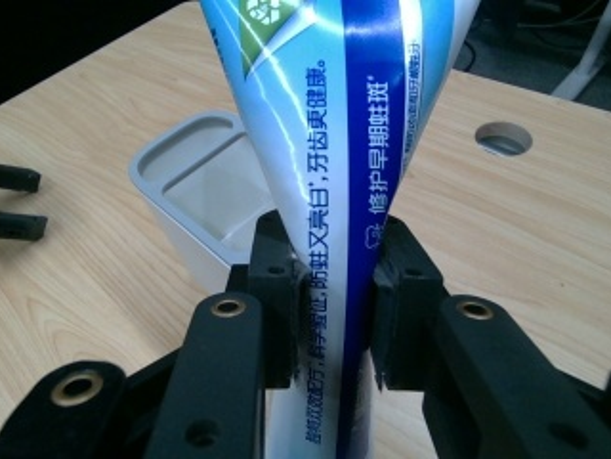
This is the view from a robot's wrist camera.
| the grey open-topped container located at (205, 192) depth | 9.9 inches |
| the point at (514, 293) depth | 11.5 inches |
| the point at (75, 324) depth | 12.2 inches |
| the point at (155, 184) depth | 9.1 inches |
